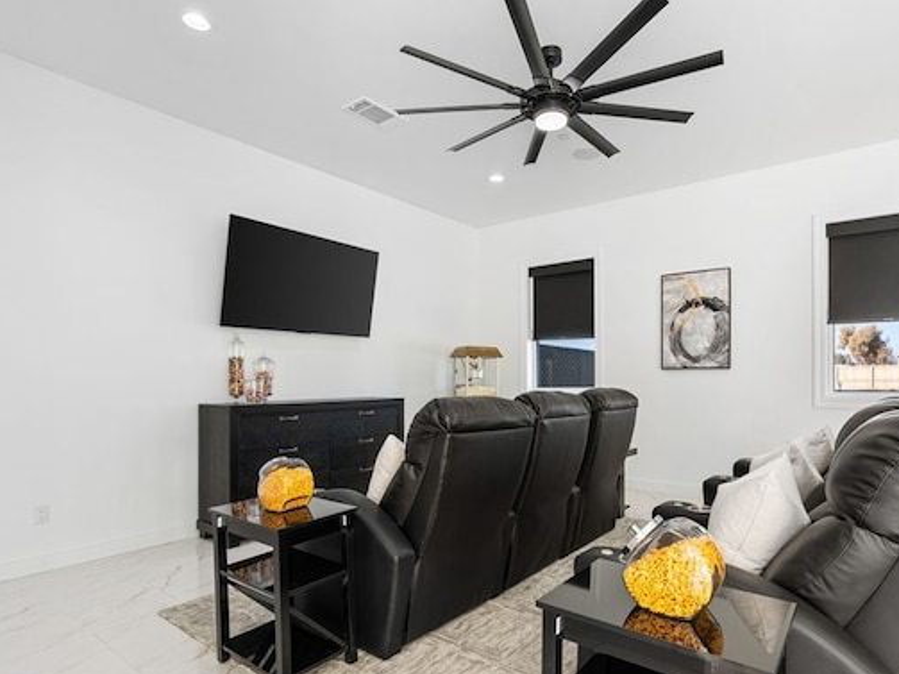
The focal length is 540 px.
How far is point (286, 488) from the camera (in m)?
2.07
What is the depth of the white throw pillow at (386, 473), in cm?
230.3
